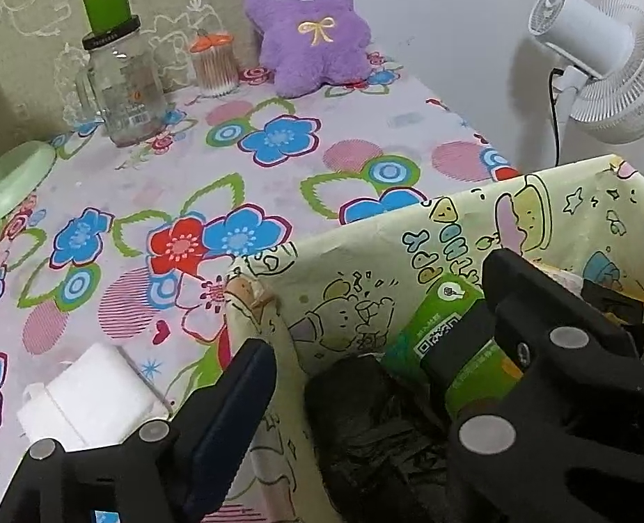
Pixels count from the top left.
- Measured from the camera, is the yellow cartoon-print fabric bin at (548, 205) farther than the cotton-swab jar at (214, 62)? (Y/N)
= N
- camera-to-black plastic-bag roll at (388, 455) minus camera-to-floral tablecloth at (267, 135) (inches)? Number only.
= -11.1
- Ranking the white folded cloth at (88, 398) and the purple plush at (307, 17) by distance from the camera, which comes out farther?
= purple plush
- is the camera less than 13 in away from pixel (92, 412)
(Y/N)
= Y
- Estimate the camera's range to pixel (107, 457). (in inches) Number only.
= 3.0
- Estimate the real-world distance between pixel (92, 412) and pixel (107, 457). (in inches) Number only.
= 6.5
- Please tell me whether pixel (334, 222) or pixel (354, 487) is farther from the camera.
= pixel (334, 222)
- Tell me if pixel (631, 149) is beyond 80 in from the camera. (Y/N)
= N
